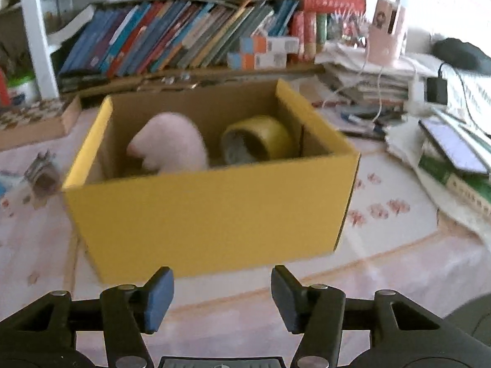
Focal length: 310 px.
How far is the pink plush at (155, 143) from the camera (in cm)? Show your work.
Real span ≈ 9.0 cm
Endpoints: (128, 145), (202, 140)
Apparent span = √((202 - 128)² + (145 - 140)²) = 74 px
Distance = focal length × real span / apparent span = 310 × 9.0 / 74 = 37.7 cm
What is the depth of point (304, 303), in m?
0.097
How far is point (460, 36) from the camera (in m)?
0.987
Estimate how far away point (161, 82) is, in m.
0.610
